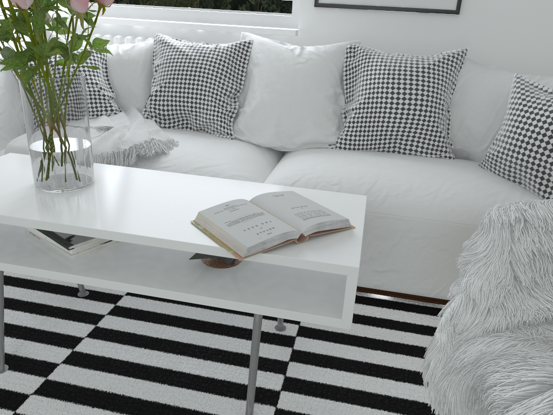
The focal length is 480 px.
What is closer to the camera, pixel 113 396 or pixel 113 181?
pixel 113 396

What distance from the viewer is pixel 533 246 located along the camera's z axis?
0.93 metres

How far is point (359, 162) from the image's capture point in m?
1.91

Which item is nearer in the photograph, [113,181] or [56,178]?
[56,178]

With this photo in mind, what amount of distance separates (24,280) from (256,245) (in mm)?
1238

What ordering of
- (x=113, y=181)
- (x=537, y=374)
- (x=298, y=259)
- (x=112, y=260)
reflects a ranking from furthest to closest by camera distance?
(x=113, y=181) > (x=112, y=260) > (x=298, y=259) > (x=537, y=374)

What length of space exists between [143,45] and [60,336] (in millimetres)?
1503

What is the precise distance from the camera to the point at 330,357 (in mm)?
1519

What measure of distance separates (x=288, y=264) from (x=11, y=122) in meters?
1.64

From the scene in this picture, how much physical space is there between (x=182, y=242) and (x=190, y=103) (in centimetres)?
129

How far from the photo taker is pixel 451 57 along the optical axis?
6.77ft

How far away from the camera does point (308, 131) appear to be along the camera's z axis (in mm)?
2117

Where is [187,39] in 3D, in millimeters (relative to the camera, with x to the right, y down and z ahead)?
(-487, -920, 2627)

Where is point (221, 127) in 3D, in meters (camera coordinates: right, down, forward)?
(-0.25, -0.36, 2.19)

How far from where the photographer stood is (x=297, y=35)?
256 centimetres

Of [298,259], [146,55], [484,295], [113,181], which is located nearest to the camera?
[484,295]

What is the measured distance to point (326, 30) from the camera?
252 cm

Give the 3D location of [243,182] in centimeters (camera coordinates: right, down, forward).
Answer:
(-10, -8, 147)

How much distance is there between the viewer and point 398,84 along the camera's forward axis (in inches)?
79.9

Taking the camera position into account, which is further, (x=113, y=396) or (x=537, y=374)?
(x=113, y=396)

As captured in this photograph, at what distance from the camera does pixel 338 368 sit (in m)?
1.47

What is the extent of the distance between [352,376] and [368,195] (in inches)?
24.8

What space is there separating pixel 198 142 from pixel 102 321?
33.0 inches
